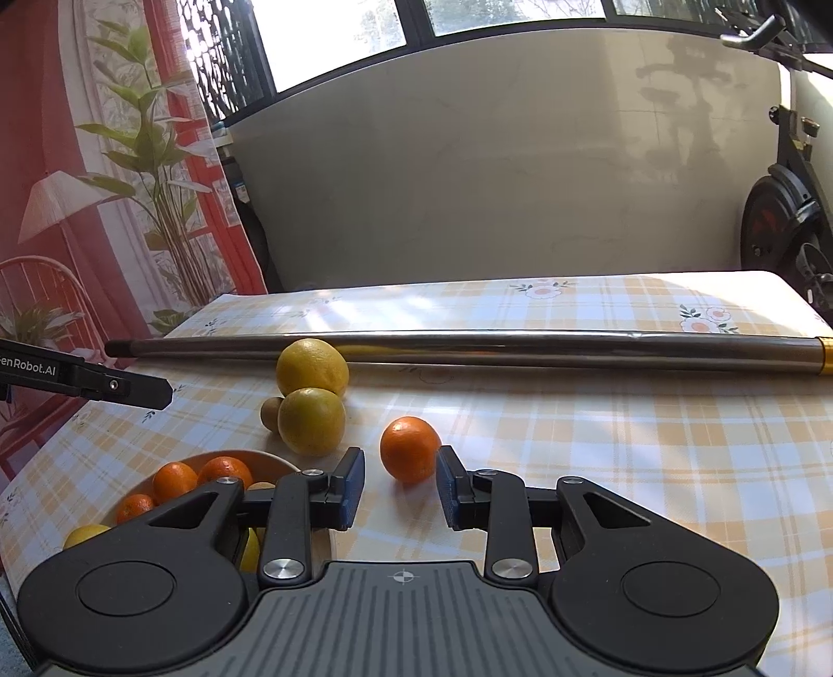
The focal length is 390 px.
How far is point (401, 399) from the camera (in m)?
0.30
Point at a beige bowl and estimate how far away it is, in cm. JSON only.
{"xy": [267, 468], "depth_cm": 22.9}
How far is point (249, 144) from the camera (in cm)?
148.3
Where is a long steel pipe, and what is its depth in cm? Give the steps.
Position in the image: (423, 346)
Endpoints: (469, 364), (470, 330)
Apparent size = √((470 - 469)² + (364 - 330)²) = 34 px
Real size ≈ 2.6 cm
Distance = focal length · real size / apparent size = 390 · 2.6 / 34 = 29.8 cm
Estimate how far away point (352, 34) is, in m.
1.18
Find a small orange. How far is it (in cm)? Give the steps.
Position in the image: (409, 445)
Endpoints: (401, 481), (416, 417)
Apparent size = √((416 - 401)² + (481 - 417)²) = 66 px
Real size ≈ 3.8 cm
Distance = focal length · real size / apparent size = 390 · 3.8 / 66 = 22.5 cm
